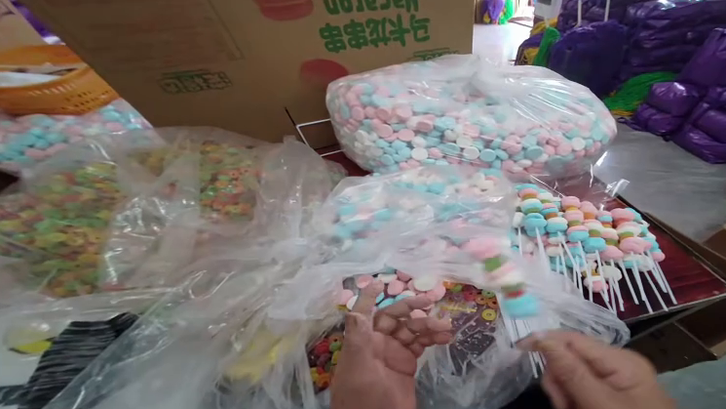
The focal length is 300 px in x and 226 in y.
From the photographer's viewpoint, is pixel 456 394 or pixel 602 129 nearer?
pixel 456 394

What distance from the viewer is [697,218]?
0.974 meters

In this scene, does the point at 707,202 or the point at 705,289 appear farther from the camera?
the point at 707,202

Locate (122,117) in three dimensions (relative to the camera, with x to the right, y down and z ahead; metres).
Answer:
(-0.418, -0.208, 0.723)

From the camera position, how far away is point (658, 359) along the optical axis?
0.474 meters

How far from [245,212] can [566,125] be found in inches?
22.35

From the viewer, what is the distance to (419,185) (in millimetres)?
450

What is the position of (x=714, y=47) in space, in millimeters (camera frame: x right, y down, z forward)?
(1694, -1040, 1141)

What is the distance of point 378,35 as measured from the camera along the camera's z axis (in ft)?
2.116

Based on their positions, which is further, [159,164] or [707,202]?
[707,202]

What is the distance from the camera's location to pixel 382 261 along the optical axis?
35.7 cm

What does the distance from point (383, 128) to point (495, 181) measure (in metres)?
0.206

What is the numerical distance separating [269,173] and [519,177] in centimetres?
41.6

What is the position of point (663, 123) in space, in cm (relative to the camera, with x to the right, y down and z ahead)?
(168.1, -63.0, 137.7)

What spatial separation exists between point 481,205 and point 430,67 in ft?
1.394

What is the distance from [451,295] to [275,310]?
199 millimetres

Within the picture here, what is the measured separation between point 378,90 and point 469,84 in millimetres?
170

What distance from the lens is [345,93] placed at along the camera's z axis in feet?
1.707

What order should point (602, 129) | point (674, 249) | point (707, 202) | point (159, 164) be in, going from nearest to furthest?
1. point (674, 249)
2. point (602, 129)
3. point (159, 164)
4. point (707, 202)

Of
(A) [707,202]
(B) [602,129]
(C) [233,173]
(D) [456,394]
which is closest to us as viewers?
(D) [456,394]

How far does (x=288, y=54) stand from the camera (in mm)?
628

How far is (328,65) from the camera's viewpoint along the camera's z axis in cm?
67.8

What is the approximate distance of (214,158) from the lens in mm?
647
